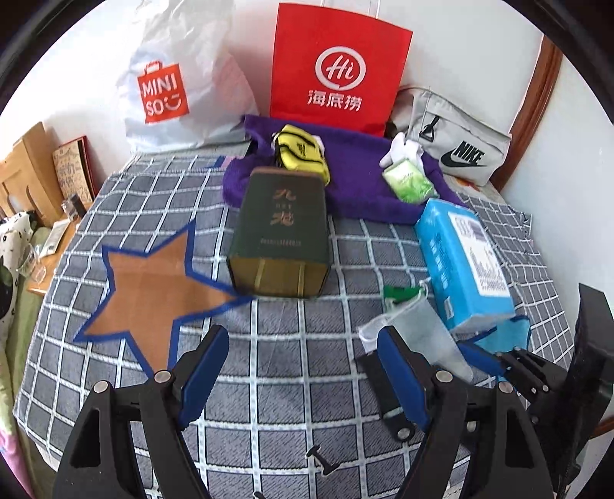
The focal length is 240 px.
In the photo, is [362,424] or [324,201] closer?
[362,424]

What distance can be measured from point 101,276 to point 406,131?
57.7 cm

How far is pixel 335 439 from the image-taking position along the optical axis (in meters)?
0.152

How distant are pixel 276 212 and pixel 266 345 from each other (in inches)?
4.42

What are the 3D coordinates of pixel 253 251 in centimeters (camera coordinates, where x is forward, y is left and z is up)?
(17.1, 3.7, 1.1)

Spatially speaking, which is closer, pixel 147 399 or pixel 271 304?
pixel 147 399

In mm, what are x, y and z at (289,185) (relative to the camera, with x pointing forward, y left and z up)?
(219, 14, 79)

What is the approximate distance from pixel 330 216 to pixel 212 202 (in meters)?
0.150

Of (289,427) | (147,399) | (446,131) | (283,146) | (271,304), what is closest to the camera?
(147,399)

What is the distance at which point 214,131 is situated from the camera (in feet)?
1.060

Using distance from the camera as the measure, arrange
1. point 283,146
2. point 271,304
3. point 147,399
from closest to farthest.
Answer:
point 147,399
point 271,304
point 283,146

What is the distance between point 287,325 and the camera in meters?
0.204

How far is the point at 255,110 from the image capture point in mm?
356

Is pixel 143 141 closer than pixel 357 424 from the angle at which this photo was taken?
No

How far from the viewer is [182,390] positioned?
0.064 metres

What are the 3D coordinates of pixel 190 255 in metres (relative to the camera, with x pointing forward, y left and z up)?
(0.230, 0.119, 0.012)

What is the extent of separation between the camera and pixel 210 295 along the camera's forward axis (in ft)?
0.686

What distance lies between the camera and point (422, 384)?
0.221 ft

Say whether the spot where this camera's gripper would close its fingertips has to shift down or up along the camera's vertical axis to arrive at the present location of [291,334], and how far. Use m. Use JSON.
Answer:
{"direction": "down", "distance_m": 0.024}

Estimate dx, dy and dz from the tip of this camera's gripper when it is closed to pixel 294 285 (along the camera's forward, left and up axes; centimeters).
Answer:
(7.3, 0.8, 1.9)

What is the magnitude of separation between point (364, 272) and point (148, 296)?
0.741ft

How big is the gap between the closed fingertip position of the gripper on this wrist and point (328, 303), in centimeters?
9.5

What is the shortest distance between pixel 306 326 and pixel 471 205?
0.422 meters

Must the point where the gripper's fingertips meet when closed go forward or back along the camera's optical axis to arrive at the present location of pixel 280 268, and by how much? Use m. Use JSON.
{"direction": "forward", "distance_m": 0.050}

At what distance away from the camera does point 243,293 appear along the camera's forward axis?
0.707 feet

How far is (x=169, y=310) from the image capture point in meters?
0.193

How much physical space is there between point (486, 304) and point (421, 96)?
1.345ft
